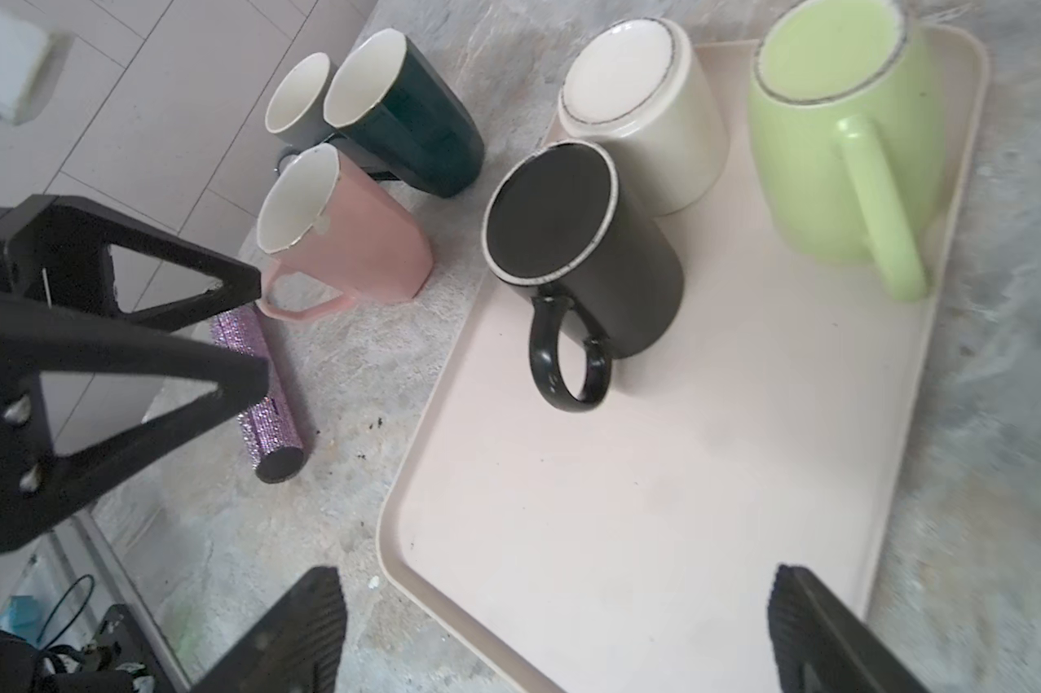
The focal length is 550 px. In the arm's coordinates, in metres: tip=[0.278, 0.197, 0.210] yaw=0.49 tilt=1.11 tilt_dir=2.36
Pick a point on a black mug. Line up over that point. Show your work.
Black mug: pixel (577, 245)
Where the gripper would land: (770, 631)
Error right in the image ≈ -0.037 m
Error up in the image ≈ 0.143 m
Image right, in the arm's axes = (cos(yaw), sin(yaw)) = (cos(0.49), sin(0.49)) = (0.882, 0.471)
Image up, in the arm's axes = (-sin(yaw), cos(yaw)) = (-0.471, 0.882)
Move = error right * image right + error up * image up = -0.037 * (0.882, 0.471) + 0.143 * (-0.471, 0.882) = (-0.100, 0.109) m
Goal = tip + move = (0.278, 0.197) + (-0.100, 0.109) = (0.178, 0.306) m
Distance to move = sqrt((-0.100)^2 + 0.109^2) = 0.148 m
Lined up already (within 0.02 m)? 0.148 >= 0.02, so no
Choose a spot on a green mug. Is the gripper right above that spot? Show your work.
Green mug: pixel (844, 93)
Where the gripper would land: (770, 631)
Error right in the image ≈ 0.082 m
Error up in the image ≈ 0.159 m
Image right, in the arm's axes = (cos(yaw), sin(yaw)) = (cos(0.49), sin(0.49)) = (0.882, 0.471)
Image up, in the arm's axes = (-sin(yaw), cos(yaw)) = (-0.471, 0.882)
Move = error right * image right + error up * image up = 0.082 * (0.882, 0.471) + 0.159 * (-0.471, 0.882) = (-0.003, 0.179) m
Goal = tip + move = (0.278, 0.197) + (-0.003, 0.179) = (0.275, 0.376) m
Distance to move = sqrt((-0.003)^2 + 0.179^2) = 0.179 m
Lined up (within 0.02 m)? 0.179 >= 0.02, so no
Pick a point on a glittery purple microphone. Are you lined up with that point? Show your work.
Glittery purple microphone: pixel (267, 425)
Where the gripper would land: (770, 631)
Error right in the image ≈ -0.346 m
Error up in the image ≈ 0.138 m
Image right, in the arm's axes = (cos(yaw), sin(yaw)) = (cos(0.49), sin(0.49)) = (0.882, 0.471)
Image up, in the arm's axes = (-sin(yaw), cos(yaw)) = (-0.471, 0.882)
Move = error right * image right + error up * image up = -0.346 * (0.882, 0.471) + 0.138 * (-0.471, 0.882) = (-0.370, -0.041) m
Goal = tip + move = (0.278, 0.197) + (-0.370, -0.041) = (-0.092, 0.156) m
Distance to move = sqrt((-0.370)^2 + (-0.041)^2) = 0.372 m
Lined up (within 0.02 m)? 0.372 >= 0.02, so no
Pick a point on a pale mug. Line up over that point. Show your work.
Pale mug: pixel (333, 229)
Where the gripper would land: (770, 631)
Error right in the image ≈ -0.217 m
Error up in the image ≈ 0.221 m
Image right, in the arm's axes = (cos(yaw), sin(yaw)) = (cos(0.49), sin(0.49)) = (0.882, 0.471)
Image up, in the arm's axes = (-sin(yaw), cos(yaw)) = (-0.471, 0.882)
Move = error right * image right + error up * image up = -0.217 * (0.882, 0.471) + 0.221 * (-0.471, 0.882) = (-0.295, 0.093) m
Goal = tip + move = (0.278, 0.197) + (-0.295, 0.093) = (-0.017, 0.290) m
Distance to move = sqrt((-0.295)^2 + 0.093^2) = 0.309 m
Lined up already (within 0.02 m)? 0.309 >= 0.02, so no
